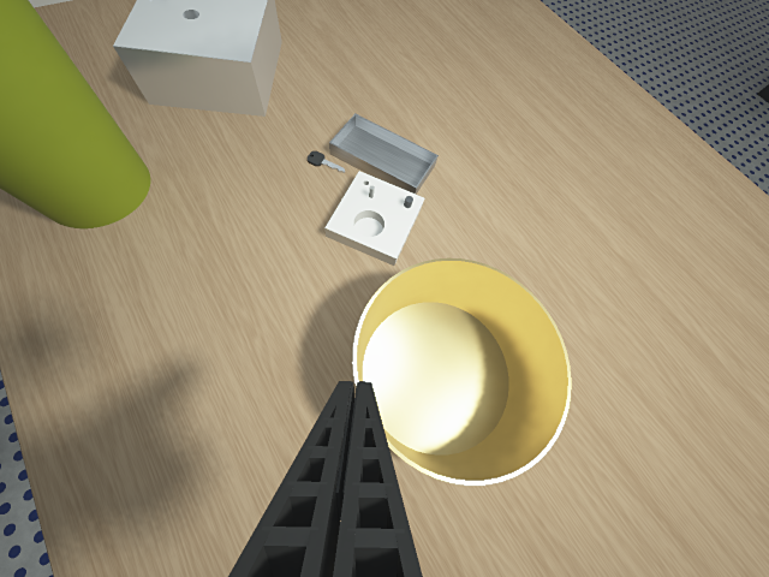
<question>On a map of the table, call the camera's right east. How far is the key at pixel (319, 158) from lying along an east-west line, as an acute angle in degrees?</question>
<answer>25</answer>
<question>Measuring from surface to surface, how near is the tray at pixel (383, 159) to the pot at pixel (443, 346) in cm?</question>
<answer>13.0</answer>
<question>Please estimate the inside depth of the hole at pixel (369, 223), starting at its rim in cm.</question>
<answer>1.4</answer>
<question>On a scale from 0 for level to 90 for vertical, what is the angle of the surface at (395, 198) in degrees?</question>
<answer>0</answer>
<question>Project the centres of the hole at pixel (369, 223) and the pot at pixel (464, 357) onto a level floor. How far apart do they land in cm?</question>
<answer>16.9</answer>
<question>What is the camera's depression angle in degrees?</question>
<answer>67</answer>
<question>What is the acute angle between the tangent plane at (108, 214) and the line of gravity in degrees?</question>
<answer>3</answer>
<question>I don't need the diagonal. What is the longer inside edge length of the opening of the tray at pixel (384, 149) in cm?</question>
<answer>11.5</answer>
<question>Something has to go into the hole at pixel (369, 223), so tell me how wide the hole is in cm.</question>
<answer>3.4</answer>
